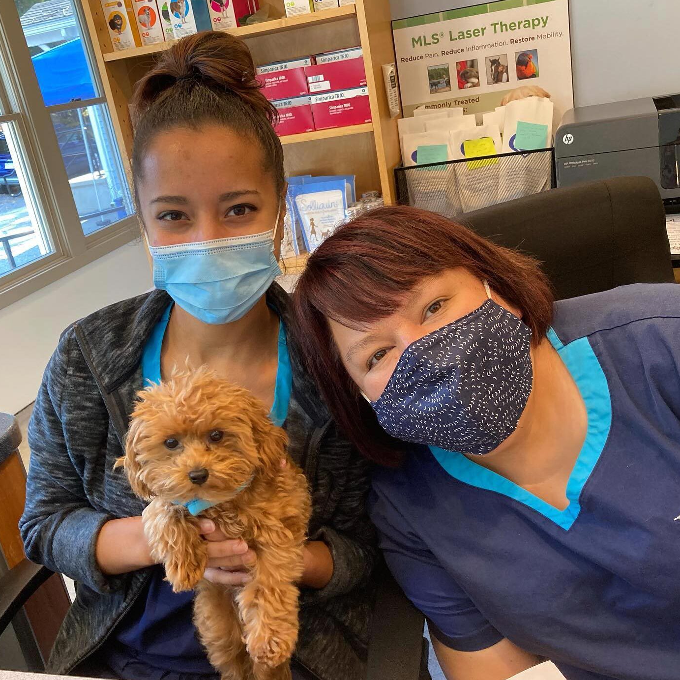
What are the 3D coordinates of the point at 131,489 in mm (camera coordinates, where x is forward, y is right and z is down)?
(1382, -437, 313)

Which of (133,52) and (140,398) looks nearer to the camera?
(140,398)

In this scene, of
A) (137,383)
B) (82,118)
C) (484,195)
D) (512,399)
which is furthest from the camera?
(82,118)

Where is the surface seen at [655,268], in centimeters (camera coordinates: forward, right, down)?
(166, 80, -18)

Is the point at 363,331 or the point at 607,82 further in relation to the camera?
the point at 607,82

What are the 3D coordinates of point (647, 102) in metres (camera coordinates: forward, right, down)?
(2.68, 1.25, -0.97)

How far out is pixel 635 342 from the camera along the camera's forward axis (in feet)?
4.05

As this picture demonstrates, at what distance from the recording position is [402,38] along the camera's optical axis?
319cm

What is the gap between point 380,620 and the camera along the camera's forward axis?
4.19 feet

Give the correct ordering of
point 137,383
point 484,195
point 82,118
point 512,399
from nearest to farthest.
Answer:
1. point 512,399
2. point 137,383
3. point 484,195
4. point 82,118

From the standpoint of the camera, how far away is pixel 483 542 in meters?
1.26

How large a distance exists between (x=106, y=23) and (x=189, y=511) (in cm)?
277

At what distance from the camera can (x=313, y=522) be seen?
1420 millimetres

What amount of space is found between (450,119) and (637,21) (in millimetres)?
890

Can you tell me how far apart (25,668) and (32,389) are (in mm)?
3278

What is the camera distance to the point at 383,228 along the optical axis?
4.03ft

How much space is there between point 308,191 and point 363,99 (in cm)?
49

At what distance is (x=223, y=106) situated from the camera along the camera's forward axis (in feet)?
4.44

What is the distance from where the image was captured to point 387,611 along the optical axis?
4.25 feet

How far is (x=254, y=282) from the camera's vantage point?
4.56ft

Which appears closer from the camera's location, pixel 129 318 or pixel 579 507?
pixel 579 507

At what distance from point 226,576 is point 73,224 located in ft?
15.0

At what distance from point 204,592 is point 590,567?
72 centimetres
